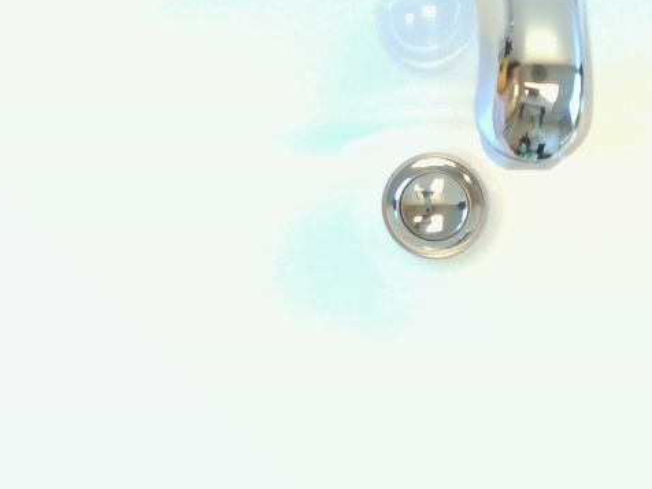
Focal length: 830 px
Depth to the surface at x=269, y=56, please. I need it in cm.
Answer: roughly 53.8 cm
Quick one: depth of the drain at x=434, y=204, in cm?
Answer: roughly 52.1 cm
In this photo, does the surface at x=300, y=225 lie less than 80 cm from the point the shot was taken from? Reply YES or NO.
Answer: YES
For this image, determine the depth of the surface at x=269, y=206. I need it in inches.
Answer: roughly 20.9 in
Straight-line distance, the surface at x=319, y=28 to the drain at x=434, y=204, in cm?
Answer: roughly 13.7 cm
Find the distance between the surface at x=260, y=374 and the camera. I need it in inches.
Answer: roughly 20.6 in
